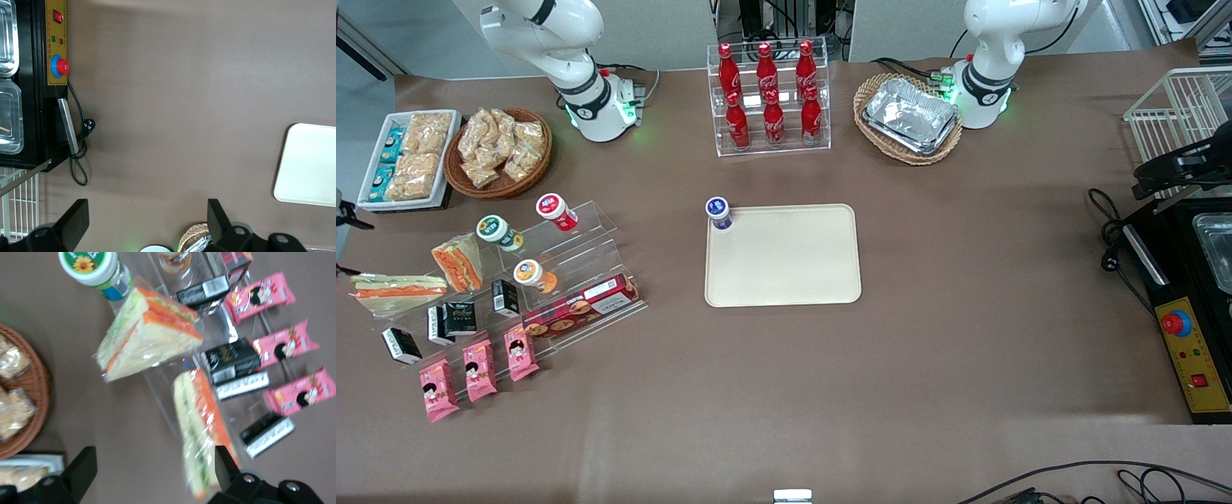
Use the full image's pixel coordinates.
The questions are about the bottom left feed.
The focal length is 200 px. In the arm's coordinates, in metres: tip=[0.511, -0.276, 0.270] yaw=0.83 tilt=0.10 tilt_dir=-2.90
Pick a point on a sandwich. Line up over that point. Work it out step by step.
Sandwich: pixel (202, 435)
Spot straight below the gripper: (177, 393)
Gap right in the picture ~ 0.039 m
Gap up in the picture ~ -0.013 m
Picture right, in the arm's axes = (cos(yaw), sin(yaw)) = (cos(0.83), sin(0.83)) = (0.675, 0.738)
Picture up, in the arm's axes = (-sin(yaw), cos(yaw)) = (-0.738, 0.675)
Move = gap right * picture right + gap up * picture up = 0.039 * (0.675, 0.738) + (-0.013) * (-0.738, 0.675) = (0.036, 0.020) m
Goal = tip + move = (0.511, -0.276) + (0.036, 0.020) = (0.547, -0.256) m
Length of the move = sqrt(0.036**2 + 0.020**2) = 0.041 m
Lined up already (within 0.02 m)? 0.041 >= 0.02, so no
